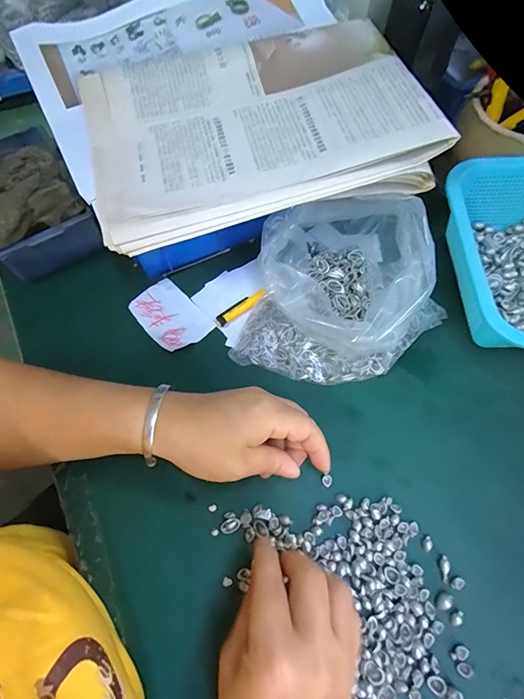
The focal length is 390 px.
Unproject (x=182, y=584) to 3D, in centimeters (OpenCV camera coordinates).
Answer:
(-5.9, 17.5, 28.9)

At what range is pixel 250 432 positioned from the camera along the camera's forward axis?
0.250 metres

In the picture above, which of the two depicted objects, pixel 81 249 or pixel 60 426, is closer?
pixel 60 426

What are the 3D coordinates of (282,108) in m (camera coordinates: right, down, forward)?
(0.018, -0.208, 0.334)

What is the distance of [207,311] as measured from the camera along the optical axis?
0.378 m

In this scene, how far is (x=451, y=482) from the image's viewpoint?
1.053ft

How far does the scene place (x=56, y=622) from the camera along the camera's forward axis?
17.6 centimetres

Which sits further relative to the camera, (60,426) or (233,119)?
(233,119)

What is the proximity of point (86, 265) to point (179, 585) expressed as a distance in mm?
312

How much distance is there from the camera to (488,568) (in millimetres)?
298

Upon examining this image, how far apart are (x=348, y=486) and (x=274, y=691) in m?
0.150

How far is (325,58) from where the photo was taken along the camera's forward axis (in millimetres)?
355

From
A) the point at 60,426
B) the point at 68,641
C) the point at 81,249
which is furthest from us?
the point at 81,249

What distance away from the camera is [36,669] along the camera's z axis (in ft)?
0.525

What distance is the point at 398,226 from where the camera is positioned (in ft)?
1.096

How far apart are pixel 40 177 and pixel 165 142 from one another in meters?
0.114

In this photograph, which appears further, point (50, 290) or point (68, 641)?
point (50, 290)

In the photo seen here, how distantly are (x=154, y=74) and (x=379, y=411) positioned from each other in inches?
14.38

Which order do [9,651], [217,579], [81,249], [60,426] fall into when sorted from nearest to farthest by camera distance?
[9,651]
[60,426]
[217,579]
[81,249]

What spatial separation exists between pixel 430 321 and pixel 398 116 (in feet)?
0.589

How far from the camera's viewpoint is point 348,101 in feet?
1.065

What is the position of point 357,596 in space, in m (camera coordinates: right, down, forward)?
(0.071, 0.183, 0.287)

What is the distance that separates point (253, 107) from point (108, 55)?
0.532 feet
